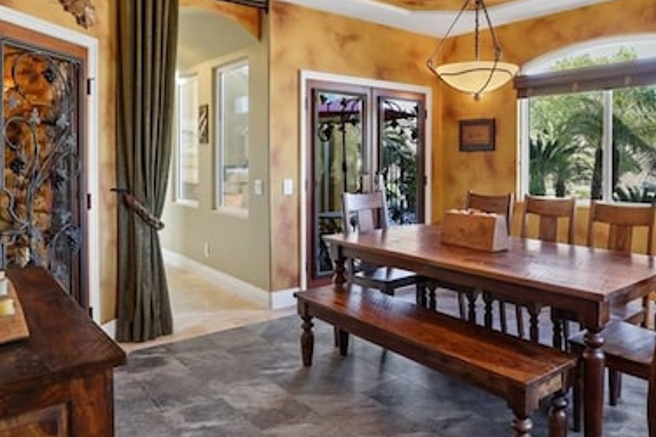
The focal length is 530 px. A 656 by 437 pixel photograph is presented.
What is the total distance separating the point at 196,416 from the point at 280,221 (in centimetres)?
221

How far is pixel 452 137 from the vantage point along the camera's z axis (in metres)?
5.90

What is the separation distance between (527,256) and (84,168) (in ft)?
9.83

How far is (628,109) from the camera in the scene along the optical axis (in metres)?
4.15

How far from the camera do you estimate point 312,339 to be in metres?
3.54

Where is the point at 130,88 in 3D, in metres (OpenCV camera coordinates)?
(-1.42, -0.97, 4.08)

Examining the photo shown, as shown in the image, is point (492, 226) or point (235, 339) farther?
point (235, 339)

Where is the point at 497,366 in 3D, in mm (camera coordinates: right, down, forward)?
(735, 631, 2251)

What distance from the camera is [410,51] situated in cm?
564

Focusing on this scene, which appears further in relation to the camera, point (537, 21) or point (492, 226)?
point (537, 21)

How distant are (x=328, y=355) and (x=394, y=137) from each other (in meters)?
2.73

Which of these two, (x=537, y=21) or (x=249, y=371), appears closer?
(x=249, y=371)

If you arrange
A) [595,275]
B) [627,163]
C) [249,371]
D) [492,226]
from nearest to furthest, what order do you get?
[595,275], [492,226], [249,371], [627,163]

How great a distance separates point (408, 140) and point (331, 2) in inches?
70.1

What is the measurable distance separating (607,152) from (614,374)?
2.32 m

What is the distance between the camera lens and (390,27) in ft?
17.8

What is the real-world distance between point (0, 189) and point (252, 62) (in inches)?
95.4

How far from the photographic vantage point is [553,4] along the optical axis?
4.37m

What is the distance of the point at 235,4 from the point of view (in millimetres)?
4665

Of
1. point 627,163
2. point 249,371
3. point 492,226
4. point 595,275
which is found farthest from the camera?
point 627,163

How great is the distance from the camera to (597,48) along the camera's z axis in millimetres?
4366

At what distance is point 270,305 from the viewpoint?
498cm

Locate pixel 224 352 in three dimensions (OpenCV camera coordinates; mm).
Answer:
(-674, 901, 3930)
